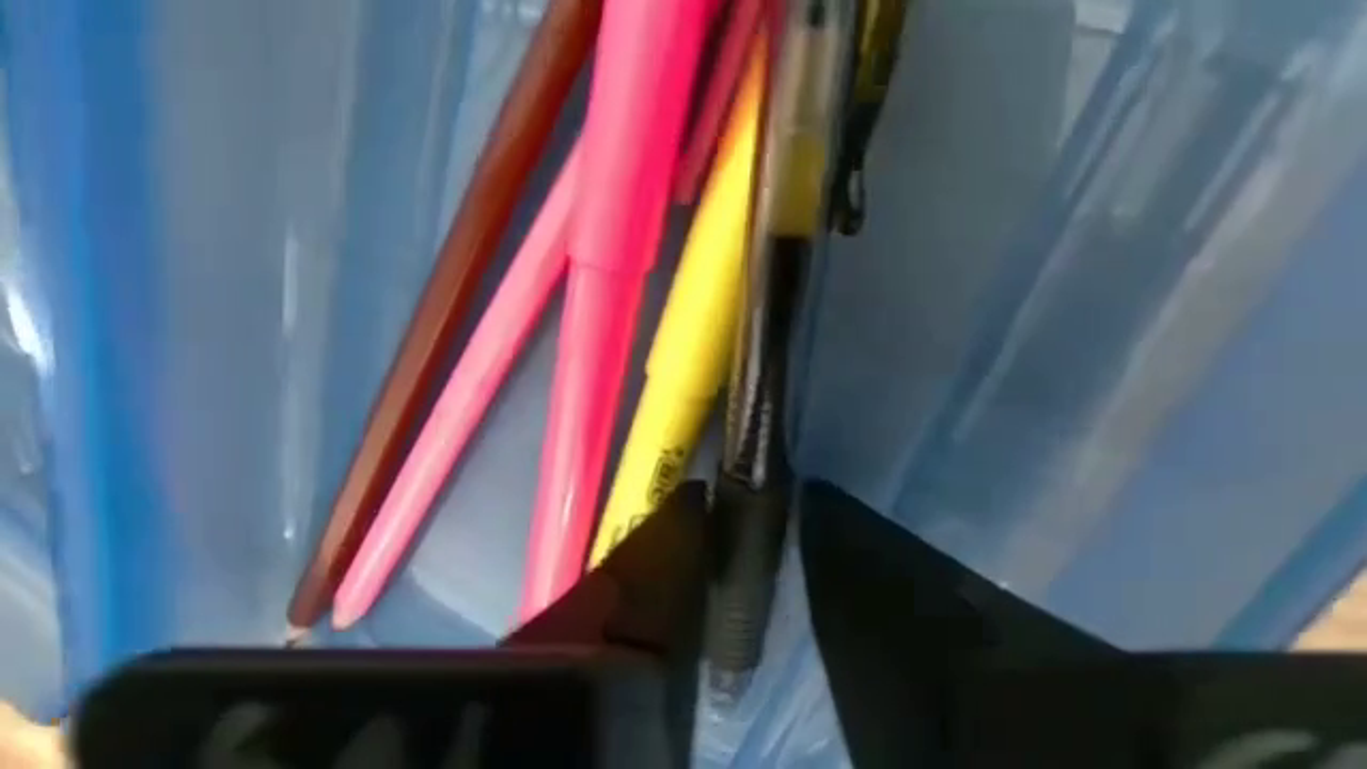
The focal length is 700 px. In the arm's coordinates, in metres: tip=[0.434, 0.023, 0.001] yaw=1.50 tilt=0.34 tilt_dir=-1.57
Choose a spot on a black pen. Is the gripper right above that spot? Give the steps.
Black pen: at (752, 458)
Where the gripper would land: (753, 505)
Error right in the image ≈ 0.002 m
Error up in the image ≈ 0.014 m
Image right, in the arm's axes = (cos(yaw), sin(yaw)) = (cos(1.50), sin(1.50)) = (0.071, 0.997)
Image up, in the arm's axes = (-sin(yaw), cos(yaw)) = (-0.997, 0.071)
Move = error right · image right + error up · image up = 0.002 · (0.071, 0.997) + 0.014 · (-0.997, 0.071) = (-0.014, 0.003) m
Target = tip + move = (0.434, 0.023) + (-0.014, 0.003) = (0.420, 0.026) m
Distance to move = √((-0.014)² + 0.003²) = 0.014 m
Lined up (within 0.02 m)? 0.014 < 0.02, so yes
